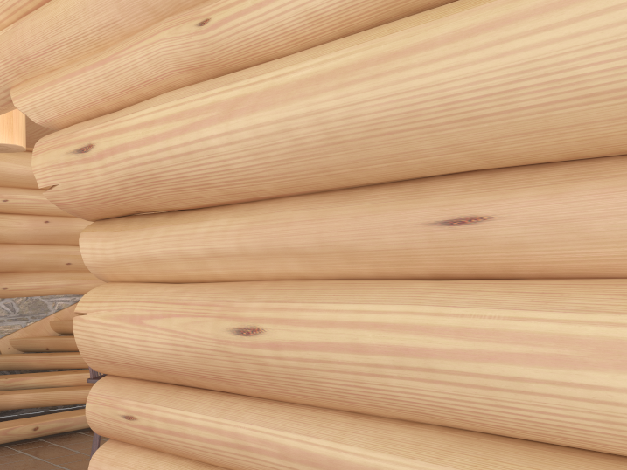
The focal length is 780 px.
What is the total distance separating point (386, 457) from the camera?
2.35m

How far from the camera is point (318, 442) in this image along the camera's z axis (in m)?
2.56

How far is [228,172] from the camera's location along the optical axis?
2922mm

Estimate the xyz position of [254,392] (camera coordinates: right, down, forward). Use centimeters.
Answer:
(-22, 59, 290)

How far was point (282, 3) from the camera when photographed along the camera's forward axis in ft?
9.09

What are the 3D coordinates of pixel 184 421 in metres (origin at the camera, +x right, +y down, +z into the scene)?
(-0.52, 0.76, 3.11)

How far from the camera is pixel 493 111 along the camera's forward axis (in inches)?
81.5

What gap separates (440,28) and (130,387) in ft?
7.21

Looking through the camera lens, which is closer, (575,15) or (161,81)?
(575,15)

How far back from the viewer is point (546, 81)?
1.94 m

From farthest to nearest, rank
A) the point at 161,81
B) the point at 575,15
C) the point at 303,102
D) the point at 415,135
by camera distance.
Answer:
the point at 161,81 → the point at 303,102 → the point at 415,135 → the point at 575,15

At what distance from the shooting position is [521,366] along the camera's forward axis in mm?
1969

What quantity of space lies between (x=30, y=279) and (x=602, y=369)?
8561mm

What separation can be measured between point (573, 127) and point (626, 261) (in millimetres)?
363

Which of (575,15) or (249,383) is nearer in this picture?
(575,15)

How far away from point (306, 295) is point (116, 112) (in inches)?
61.3

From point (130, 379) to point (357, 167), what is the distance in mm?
1750

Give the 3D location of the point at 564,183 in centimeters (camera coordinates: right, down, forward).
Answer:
(66, -14, 206)

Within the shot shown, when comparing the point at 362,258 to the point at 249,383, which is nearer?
the point at 362,258

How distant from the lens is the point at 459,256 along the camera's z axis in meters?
2.30

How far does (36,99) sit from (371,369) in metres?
2.76

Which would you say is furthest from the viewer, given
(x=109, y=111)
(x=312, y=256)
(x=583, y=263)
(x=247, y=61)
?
(x=109, y=111)

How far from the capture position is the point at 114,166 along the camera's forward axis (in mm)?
3439
